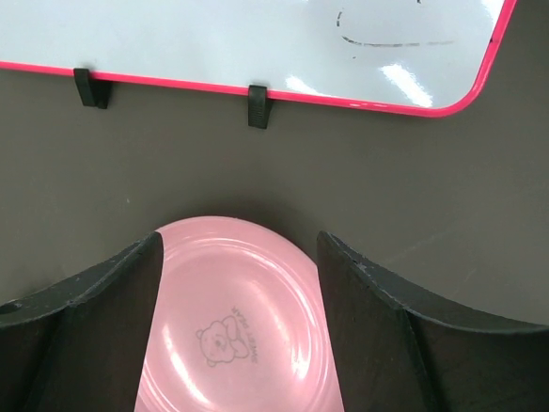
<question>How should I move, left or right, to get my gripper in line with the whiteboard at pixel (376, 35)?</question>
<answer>right</answer>
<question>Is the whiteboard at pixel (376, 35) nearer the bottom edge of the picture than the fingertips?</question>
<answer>no</answer>
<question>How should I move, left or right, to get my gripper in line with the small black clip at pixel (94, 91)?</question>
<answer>left</answer>
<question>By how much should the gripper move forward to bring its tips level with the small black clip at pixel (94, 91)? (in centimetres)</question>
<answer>17.2</answer>
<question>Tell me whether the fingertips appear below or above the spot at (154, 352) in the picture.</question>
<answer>above</answer>
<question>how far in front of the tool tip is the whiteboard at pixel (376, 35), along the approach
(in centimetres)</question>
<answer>13.7</answer>
